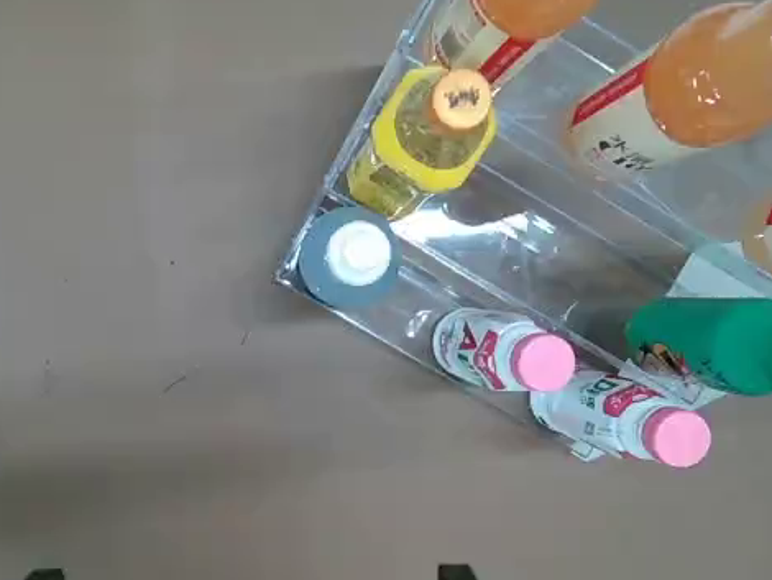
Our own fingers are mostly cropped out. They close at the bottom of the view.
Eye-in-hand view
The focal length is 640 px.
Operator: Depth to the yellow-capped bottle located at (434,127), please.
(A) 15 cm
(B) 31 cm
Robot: B
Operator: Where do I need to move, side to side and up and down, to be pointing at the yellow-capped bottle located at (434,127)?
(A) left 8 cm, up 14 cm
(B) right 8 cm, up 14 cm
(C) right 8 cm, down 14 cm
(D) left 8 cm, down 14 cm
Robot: B
